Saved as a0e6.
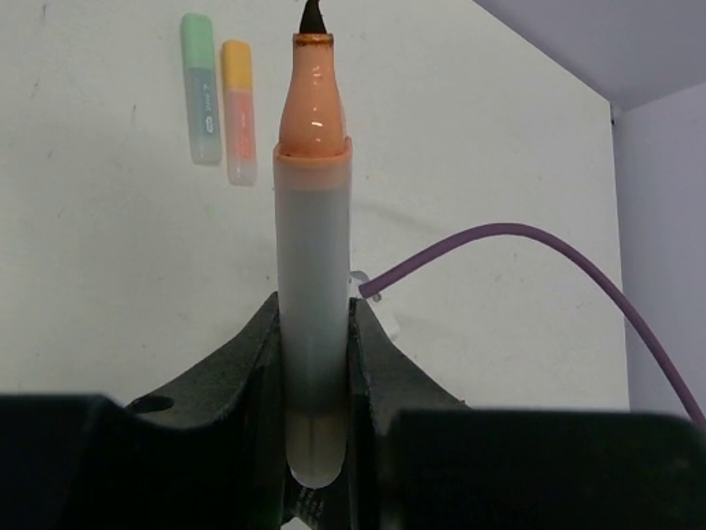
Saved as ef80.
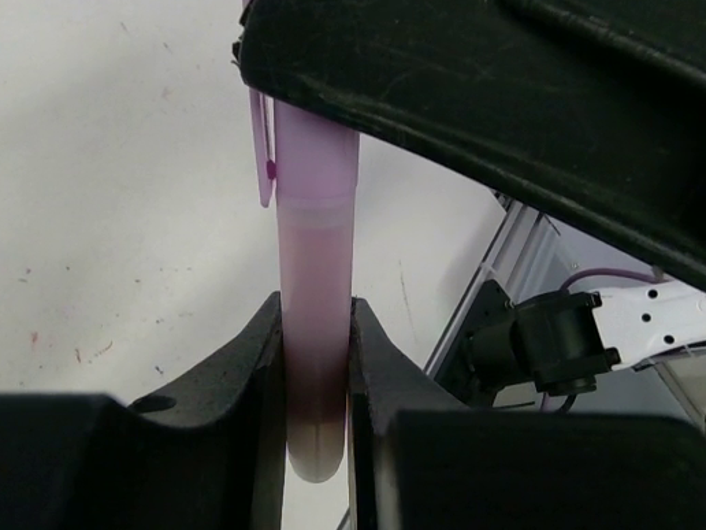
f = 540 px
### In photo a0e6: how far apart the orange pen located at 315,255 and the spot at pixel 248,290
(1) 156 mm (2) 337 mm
2

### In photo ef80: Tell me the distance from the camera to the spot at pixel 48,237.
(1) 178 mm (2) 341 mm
2

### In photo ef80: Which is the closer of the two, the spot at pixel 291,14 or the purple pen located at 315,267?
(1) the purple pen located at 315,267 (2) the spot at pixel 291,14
2

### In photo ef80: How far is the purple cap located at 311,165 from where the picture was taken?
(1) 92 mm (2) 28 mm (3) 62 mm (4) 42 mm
1

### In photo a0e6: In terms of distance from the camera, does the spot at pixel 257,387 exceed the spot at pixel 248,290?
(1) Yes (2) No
2

